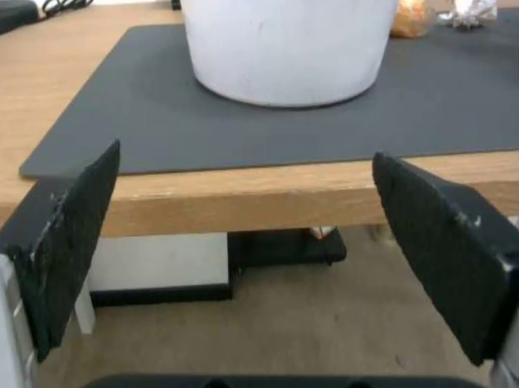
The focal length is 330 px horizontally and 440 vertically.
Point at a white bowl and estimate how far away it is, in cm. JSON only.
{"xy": [288, 20], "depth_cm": 24.0}
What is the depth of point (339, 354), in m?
1.00
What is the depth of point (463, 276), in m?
0.08
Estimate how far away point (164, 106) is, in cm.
29.2
